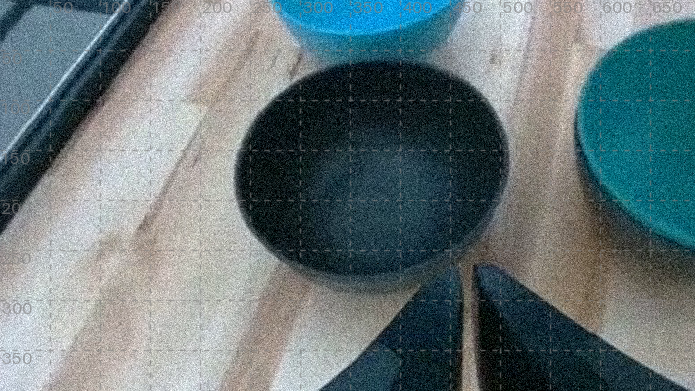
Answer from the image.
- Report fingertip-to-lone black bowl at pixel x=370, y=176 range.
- 0.274 m
